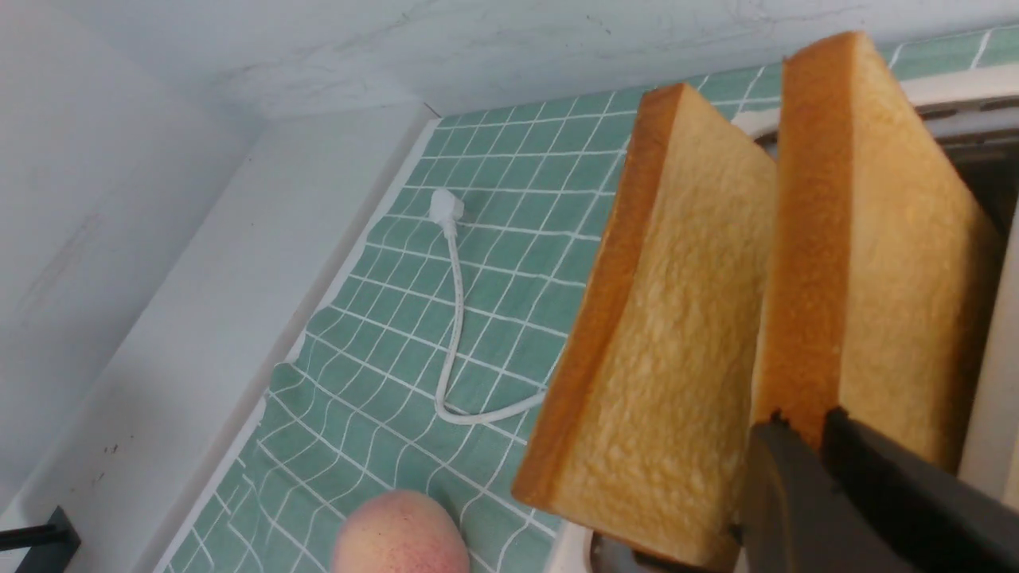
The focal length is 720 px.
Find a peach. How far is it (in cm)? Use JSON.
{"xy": [398, 538], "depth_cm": 43.0}
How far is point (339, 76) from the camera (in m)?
1.073
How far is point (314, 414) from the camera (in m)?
0.713
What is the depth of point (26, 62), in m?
1.448
